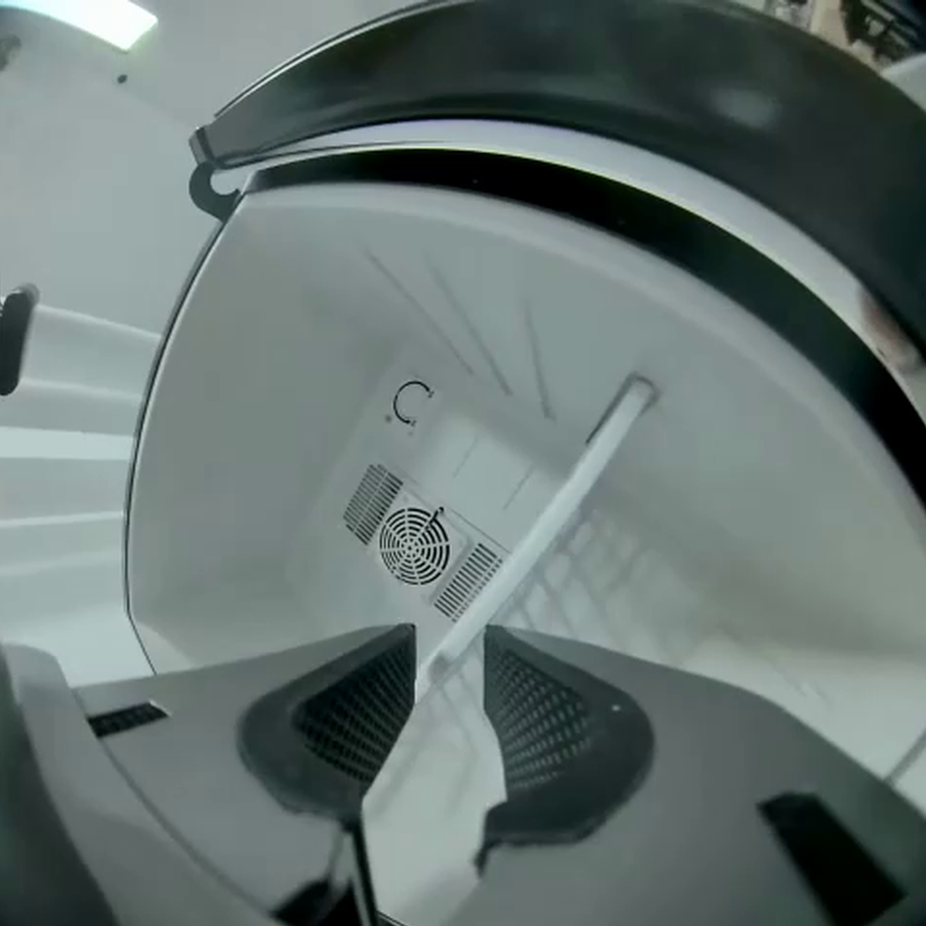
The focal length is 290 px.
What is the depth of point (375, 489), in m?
0.316
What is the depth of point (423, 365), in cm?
28.9
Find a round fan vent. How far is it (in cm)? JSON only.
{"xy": [415, 546], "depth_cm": 29.7}
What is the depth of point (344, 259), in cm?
13.1
